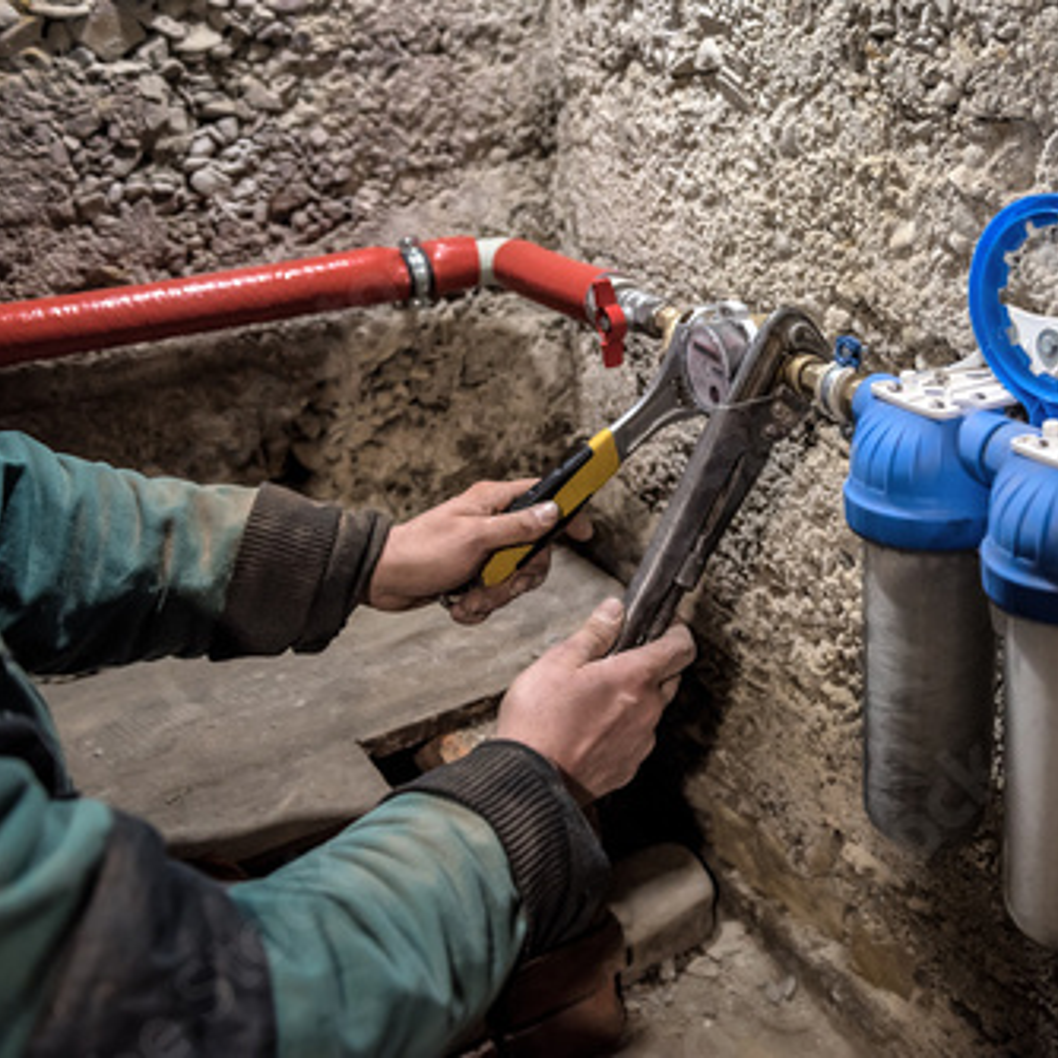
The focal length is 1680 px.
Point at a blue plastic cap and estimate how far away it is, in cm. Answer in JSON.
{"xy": [999, 318], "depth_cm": 95.0}
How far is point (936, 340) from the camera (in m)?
1.054
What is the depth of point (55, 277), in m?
1.344
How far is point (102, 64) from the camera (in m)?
1.302
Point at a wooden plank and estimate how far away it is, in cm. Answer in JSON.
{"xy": [299, 720], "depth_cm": 134.4}
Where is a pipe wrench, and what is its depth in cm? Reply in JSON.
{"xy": [720, 473], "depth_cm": 111.9}
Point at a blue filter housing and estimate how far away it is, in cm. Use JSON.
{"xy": [923, 625], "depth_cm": 95.1}
